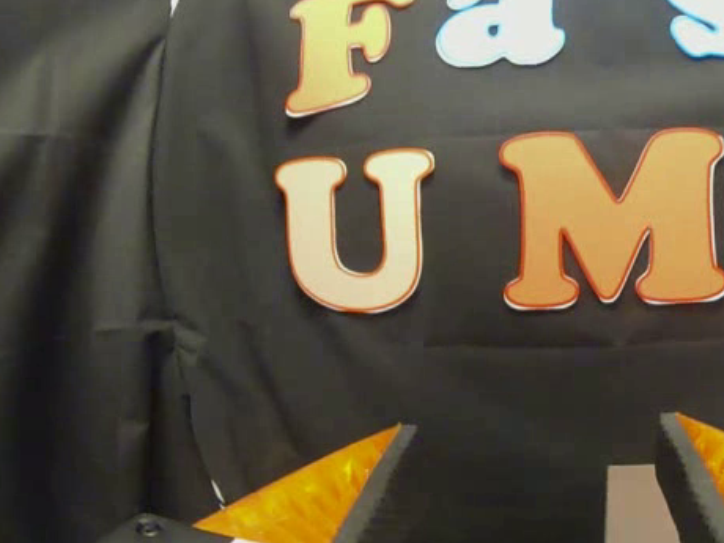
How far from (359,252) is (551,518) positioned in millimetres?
666

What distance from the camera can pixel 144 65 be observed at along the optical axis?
3.523 feet

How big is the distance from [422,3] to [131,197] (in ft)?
2.497

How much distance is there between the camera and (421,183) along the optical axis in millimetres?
894

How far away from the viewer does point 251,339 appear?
3.610ft

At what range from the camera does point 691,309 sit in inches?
27.18

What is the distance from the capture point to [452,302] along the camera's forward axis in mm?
873

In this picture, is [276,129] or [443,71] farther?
[276,129]

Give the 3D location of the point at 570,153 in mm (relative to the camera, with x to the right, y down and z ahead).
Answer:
(333, -222, 769)

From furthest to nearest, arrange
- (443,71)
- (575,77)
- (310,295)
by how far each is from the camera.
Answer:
(310,295)
(443,71)
(575,77)

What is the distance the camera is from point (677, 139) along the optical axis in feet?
2.253

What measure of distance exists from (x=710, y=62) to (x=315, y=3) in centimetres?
85.6

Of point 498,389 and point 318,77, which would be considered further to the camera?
point 318,77

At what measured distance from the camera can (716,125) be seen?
660 mm

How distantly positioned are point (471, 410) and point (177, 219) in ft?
2.436

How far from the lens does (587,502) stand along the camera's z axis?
2.546 feet

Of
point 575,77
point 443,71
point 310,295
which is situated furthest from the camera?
point 310,295

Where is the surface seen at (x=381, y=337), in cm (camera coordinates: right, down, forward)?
(3.2, 13.8, 94.4)

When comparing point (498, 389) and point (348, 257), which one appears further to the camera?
point (348, 257)

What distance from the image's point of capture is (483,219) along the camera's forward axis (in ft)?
2.764

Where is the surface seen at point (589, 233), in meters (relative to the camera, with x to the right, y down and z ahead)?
(0.357, -0.067, 0.758)

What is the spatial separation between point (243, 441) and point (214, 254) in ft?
1.541

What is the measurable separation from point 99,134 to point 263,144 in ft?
1.248
